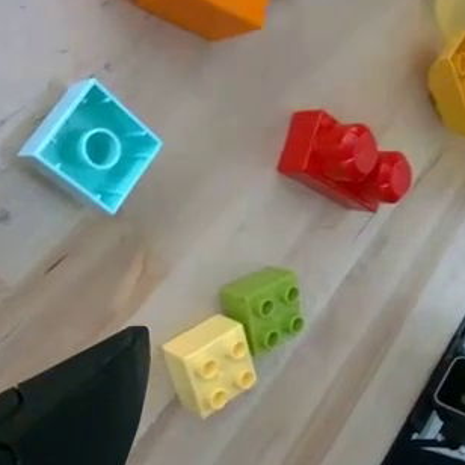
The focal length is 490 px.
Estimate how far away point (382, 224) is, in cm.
30.4
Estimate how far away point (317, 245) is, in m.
0.268
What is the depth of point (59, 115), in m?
0.152
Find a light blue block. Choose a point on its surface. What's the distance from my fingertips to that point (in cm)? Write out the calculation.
Where the fingertips would meet: pixel (310, 343), depth ≈ 11.0 cm
Light blue block: pixel (92, 141), depth ≈ 16.2 cm
Ahead = object depth − fingertip depth = 16.2 − 11.0 = 5.2 cm
Right of the fingertips ≈ -6.7 cm
Down from the fingertips ≈ -5.8 cm
Distance = √(ahead² + right² + down²) = √(5.2² + (-6.7)² + (-5.8)²) = 10.3 cm
